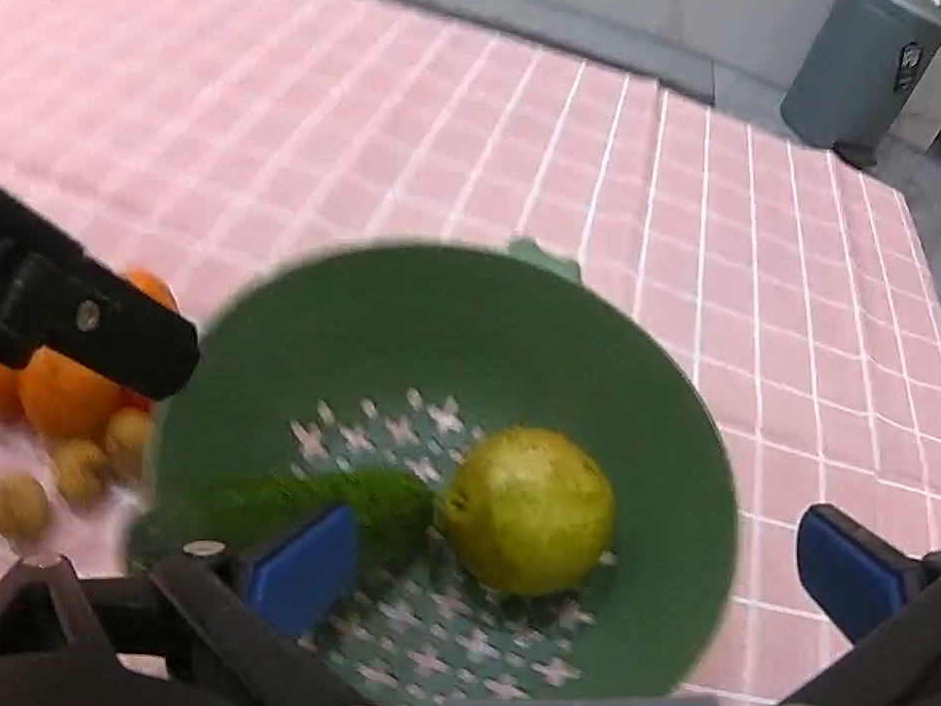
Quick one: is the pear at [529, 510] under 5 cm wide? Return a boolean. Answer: false
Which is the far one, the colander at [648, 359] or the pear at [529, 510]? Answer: the colander
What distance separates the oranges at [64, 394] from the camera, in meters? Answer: 0.240 m
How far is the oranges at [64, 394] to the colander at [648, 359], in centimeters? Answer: 23.3 cm
